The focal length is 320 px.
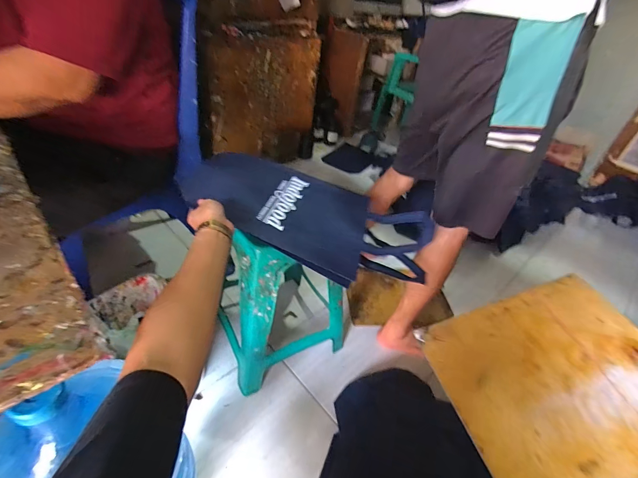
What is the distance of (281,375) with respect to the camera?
3.135ft

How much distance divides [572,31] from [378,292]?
0.92 metres

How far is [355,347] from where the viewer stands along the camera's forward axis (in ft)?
3.39

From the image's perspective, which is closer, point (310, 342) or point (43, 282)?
point (43, 282)

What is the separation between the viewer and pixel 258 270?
2.230ft

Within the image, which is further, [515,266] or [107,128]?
[515,266]

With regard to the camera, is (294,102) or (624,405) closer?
(624,405)

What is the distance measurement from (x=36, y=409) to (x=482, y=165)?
2.715ft

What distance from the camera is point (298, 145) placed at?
6.612ft

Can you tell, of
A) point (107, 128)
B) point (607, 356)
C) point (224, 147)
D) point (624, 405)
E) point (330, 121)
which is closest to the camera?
point (624, 405)

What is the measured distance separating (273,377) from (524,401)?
0.71m

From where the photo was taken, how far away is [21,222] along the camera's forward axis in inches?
15.87

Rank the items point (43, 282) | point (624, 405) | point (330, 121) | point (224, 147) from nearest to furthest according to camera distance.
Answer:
point (43, 282) → point (624, 405) → point (224, 147) → point (330, 121)

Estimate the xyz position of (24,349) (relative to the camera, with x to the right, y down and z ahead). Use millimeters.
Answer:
(-261, 98, 281)

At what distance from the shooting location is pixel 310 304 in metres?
1.15

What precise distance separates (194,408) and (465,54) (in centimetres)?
103.3

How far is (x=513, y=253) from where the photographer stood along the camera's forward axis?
1.55 meters

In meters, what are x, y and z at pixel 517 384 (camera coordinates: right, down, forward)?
(0.248, 0.181, 0.395)

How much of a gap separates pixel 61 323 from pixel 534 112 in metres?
0.77

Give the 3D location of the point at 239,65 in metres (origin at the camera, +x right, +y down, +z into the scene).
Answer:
(-0.396, -0.865, 1.573)

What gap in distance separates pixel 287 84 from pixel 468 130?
140.9 cm

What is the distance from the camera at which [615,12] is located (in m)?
1.94

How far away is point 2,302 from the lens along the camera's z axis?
1.007 ft
